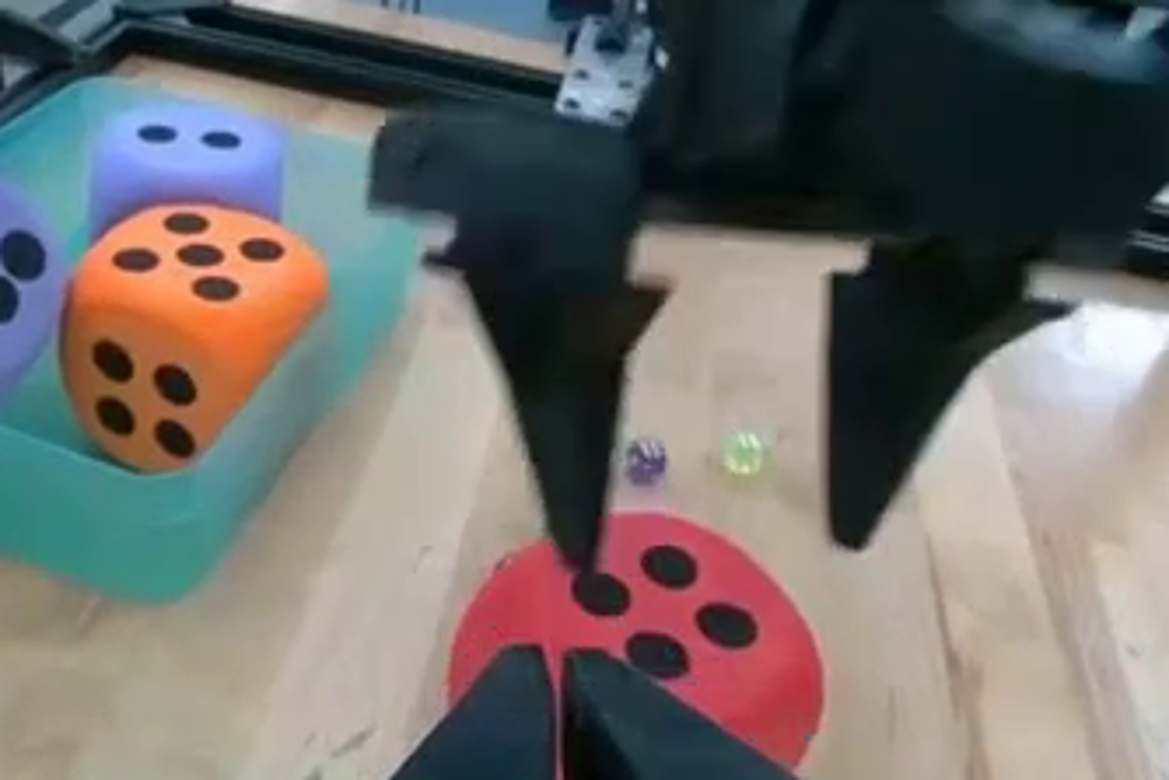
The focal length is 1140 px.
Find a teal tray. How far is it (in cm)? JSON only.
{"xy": [1, 480], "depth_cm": 36.5}
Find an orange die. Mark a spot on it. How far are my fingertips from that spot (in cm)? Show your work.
Where the fingertips would meet: at (555, 684), depth ≈ 11.0 cm
Orange die: at (197, 295), depth ≈ 38.6 cm
Ahead = object depth − fingertip depth = 38.6 − 11.0 = 27.6 cm
Right of the fingertips ≈ -9.6 cm
Down from the fingertips ≈ -8.4 cm
Total distance = √(ahead² + right² + down²) = √(27.6² + (-9.6)² + (-8.4)²) = 30.4 cm
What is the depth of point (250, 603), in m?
0.394
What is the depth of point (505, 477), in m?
0.464
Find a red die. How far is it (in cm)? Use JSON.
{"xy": [677, 603], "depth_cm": 30.2}
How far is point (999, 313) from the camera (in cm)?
26.1
